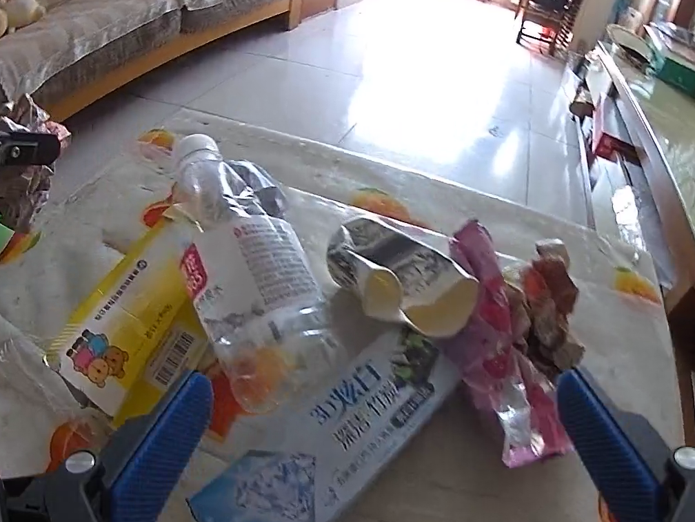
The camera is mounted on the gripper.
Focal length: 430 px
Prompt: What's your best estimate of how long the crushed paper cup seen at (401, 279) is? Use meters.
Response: Around 0.094 meters, longest side.

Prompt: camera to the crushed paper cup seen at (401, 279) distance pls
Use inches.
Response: Its depth is about 9.2 inches.

